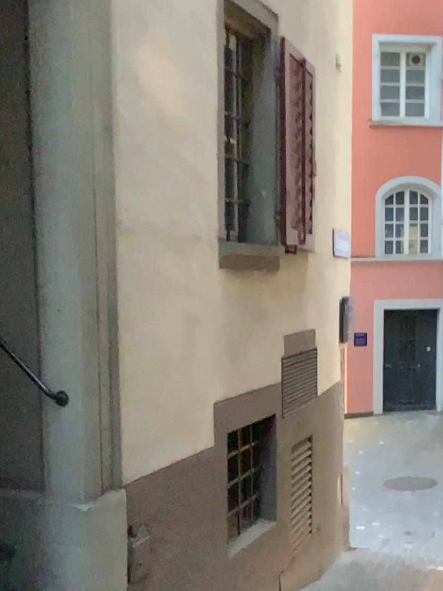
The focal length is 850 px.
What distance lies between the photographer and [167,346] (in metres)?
3.91

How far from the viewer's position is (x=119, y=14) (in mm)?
3481

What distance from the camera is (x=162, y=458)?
3.87m

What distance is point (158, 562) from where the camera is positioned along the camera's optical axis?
3.79 meters

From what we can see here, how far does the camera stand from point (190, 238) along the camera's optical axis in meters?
4.18

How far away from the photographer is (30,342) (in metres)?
3.42

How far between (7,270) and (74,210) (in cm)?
43

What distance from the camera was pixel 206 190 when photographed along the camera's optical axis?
4.40 meters

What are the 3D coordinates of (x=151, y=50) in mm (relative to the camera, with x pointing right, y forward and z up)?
(-308, 3808, 1067)

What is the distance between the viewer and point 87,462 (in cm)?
326

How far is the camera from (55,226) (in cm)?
327

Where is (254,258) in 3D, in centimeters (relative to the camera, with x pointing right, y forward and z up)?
(19, 494, 21)

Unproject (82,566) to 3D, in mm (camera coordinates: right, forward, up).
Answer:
(-543, 3263, -1058)
